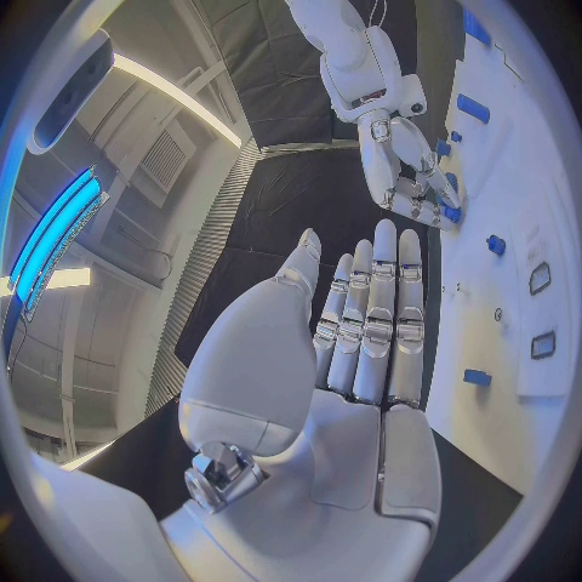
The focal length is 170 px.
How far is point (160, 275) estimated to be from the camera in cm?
145.7

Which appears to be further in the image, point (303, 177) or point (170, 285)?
point (170, 285)

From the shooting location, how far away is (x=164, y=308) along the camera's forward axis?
1335 mm

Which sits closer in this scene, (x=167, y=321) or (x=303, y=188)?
(x=303, y=188)

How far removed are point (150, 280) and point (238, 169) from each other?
4.599 feet

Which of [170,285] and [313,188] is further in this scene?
[170,285]

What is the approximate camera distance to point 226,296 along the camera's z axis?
3.240ft

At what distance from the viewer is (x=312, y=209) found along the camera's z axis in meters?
0.911

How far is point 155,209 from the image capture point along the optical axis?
1.548m

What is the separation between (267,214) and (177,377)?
1218 mm

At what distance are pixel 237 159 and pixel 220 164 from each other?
33.2 cm

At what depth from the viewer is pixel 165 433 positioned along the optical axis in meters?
0.588

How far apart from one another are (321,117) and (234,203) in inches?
34.95

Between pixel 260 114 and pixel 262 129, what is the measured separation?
110 millimetres

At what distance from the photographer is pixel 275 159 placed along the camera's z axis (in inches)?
46.63

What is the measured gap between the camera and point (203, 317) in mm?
1009

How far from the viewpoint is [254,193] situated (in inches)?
45.77

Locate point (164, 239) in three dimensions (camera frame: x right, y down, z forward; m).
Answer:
(-1.571, -0.517, 1.578)

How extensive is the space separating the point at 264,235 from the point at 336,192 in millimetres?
487

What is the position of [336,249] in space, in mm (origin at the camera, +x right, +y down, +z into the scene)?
(212, -175, 793)

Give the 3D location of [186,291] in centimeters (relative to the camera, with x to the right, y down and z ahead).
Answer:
(-95.0, -0.9, 125.9)
